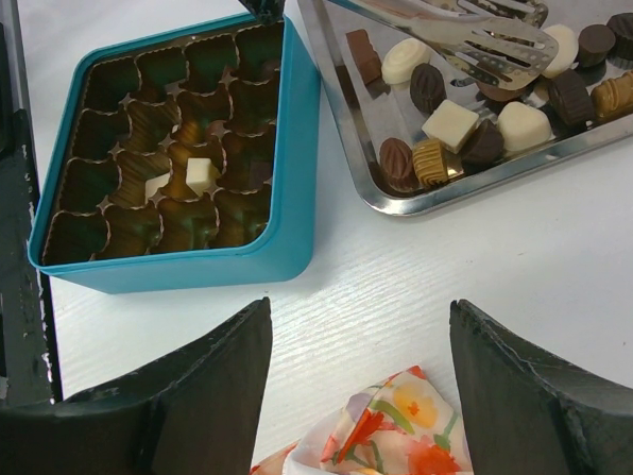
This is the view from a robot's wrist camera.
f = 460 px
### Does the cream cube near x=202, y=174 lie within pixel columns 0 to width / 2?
Yes.

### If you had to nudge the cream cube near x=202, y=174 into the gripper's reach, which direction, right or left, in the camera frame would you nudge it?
Right.

